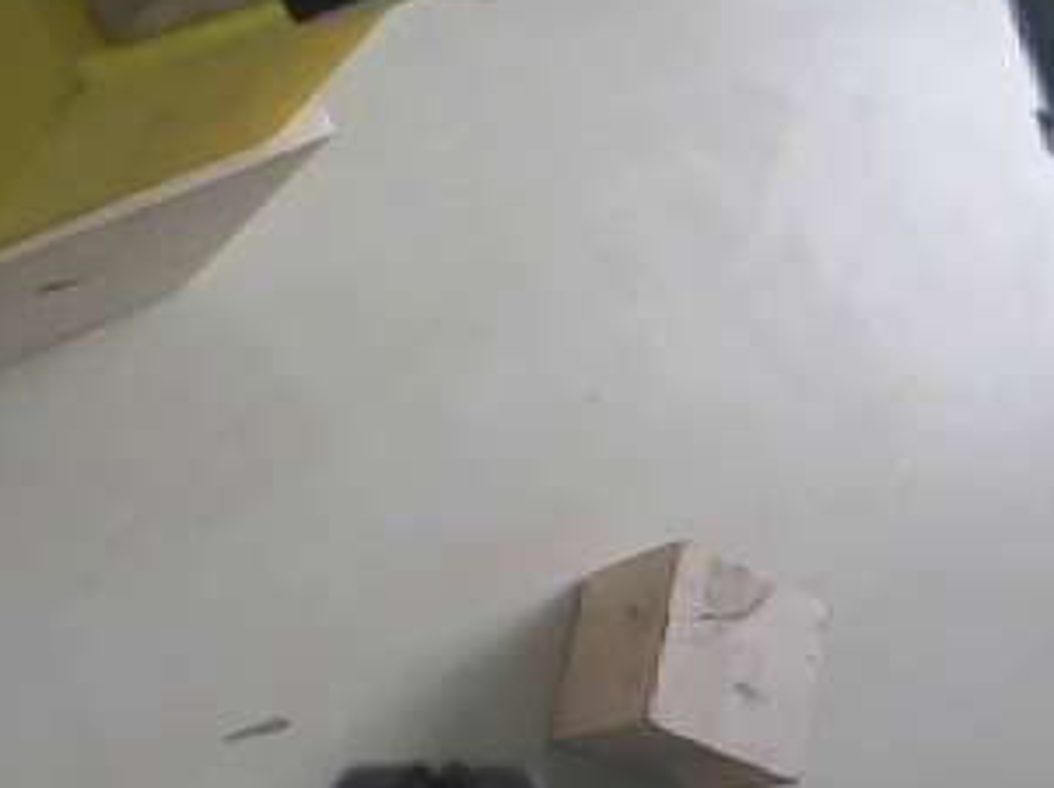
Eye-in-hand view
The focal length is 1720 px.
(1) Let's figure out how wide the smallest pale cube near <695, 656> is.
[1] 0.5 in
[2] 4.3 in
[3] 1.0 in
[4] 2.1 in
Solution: 4
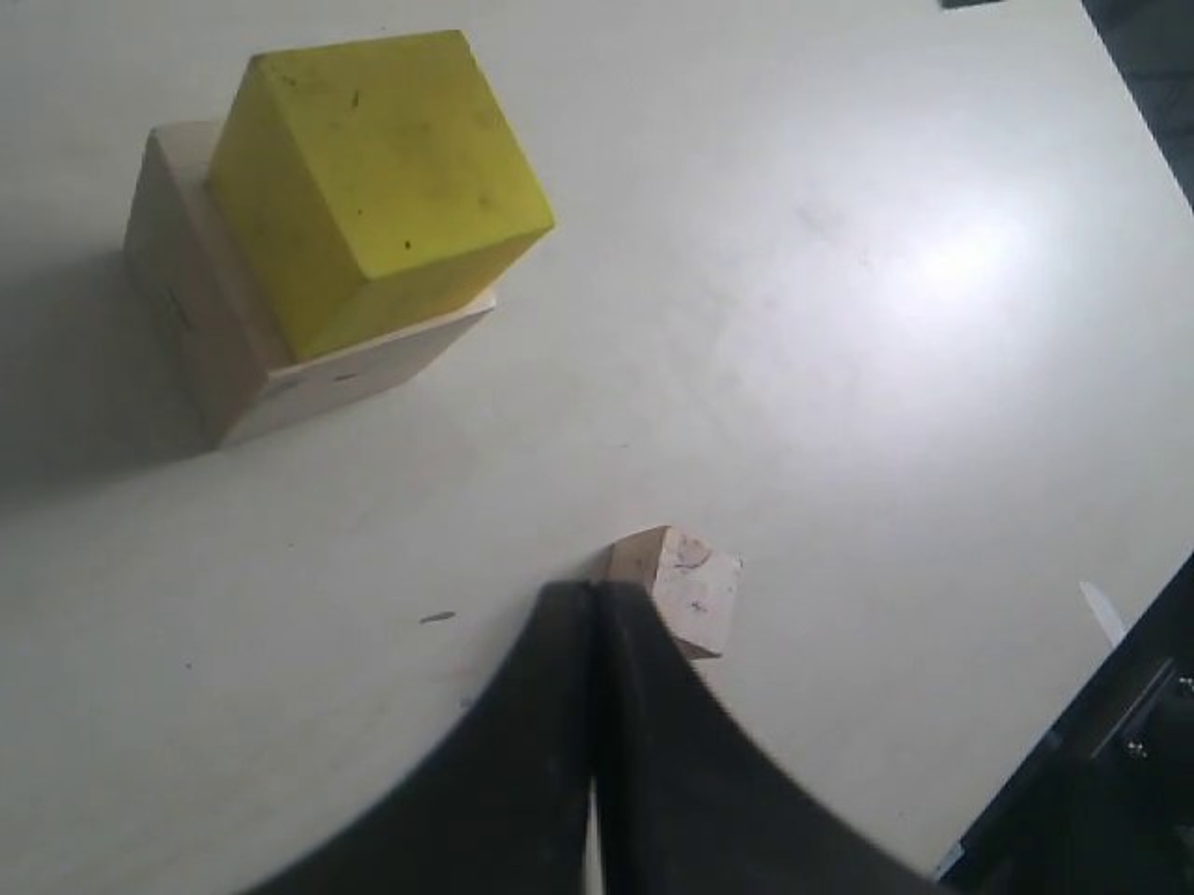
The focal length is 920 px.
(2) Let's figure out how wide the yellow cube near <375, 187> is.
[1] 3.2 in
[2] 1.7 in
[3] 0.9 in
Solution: 1
